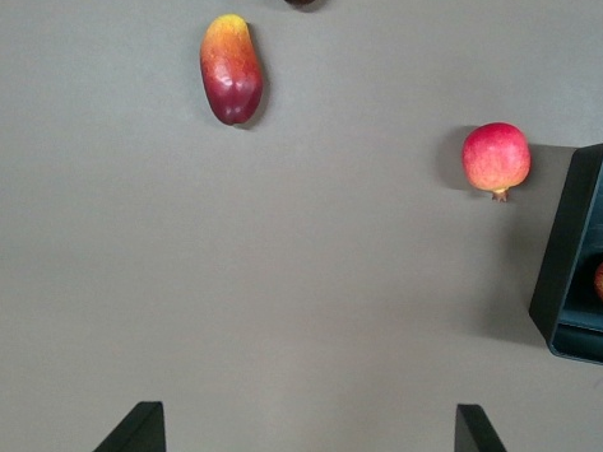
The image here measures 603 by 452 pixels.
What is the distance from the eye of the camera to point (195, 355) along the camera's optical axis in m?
0.684

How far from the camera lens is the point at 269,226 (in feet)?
2.106

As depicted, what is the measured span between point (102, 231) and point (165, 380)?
0.726ft

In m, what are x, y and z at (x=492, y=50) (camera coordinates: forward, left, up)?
(0.573, -0.226, 0.208)

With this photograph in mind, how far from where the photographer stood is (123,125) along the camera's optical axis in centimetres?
64.5

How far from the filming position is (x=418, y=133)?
599 millimetres

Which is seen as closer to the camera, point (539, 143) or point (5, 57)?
point (539, 143)

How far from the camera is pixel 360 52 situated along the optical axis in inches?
23.35

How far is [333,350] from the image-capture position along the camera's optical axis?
0.658m

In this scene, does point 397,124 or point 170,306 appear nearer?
point 397,124

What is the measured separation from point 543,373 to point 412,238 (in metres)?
0.256

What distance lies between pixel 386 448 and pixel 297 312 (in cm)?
23.3

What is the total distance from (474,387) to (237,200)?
0.401 metres

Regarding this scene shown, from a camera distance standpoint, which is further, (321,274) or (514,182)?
(321,274)

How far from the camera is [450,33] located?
57.6 centimetres

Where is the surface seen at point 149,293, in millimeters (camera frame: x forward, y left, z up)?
(677, 203, -91)

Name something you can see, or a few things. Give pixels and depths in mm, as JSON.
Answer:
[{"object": "box wall", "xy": [571, 240], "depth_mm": 521}]

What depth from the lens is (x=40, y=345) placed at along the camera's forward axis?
711 mm
